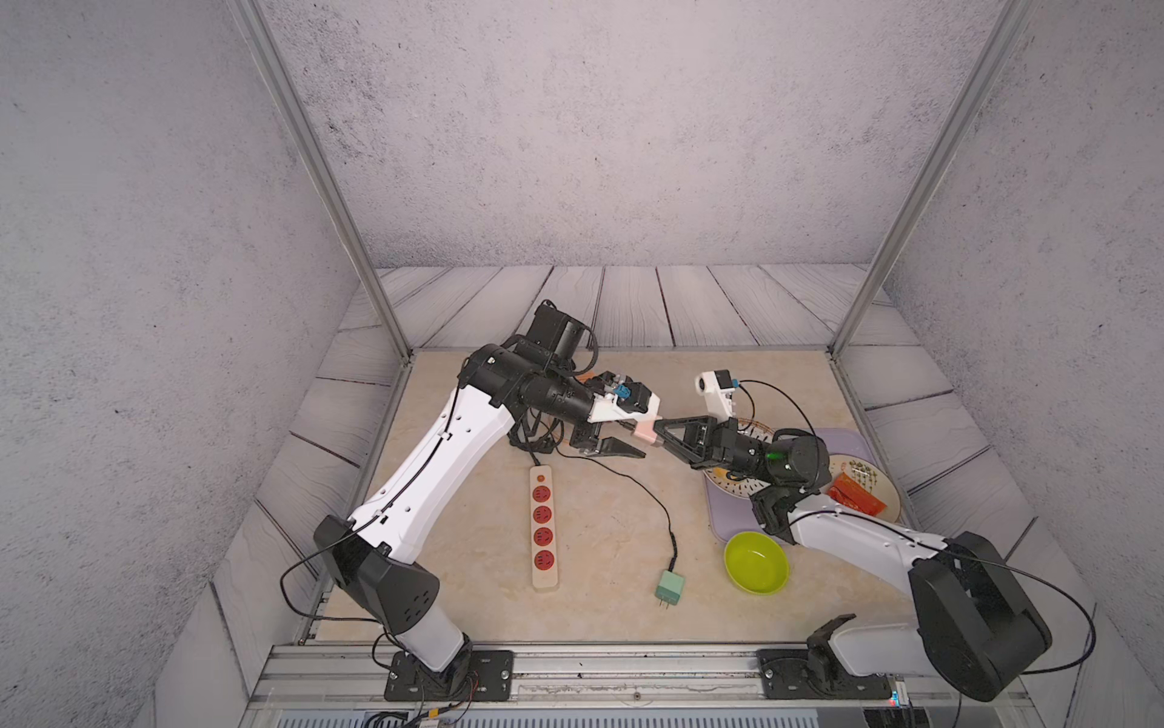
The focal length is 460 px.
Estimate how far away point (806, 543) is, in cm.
60.8
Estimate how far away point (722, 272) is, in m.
1.09
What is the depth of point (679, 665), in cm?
76.0
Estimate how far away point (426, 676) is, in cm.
68.4
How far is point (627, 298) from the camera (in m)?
1.14
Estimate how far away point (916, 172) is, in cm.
91.1
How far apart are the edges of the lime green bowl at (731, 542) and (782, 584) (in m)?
0.12
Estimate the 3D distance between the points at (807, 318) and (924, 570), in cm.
86.1
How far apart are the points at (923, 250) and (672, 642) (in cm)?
92.0
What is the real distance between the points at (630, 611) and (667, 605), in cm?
6.7
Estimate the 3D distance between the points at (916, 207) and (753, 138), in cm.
37.8
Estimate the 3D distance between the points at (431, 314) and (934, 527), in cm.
123.6
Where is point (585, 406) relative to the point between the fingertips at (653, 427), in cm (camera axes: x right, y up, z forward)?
-9.3, 3.2, -5.2
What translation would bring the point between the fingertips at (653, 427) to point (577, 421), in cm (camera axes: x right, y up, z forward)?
-10.4, 1.2, -4.6
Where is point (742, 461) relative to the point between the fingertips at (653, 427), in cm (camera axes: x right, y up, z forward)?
12.6, -4.8, 0.0
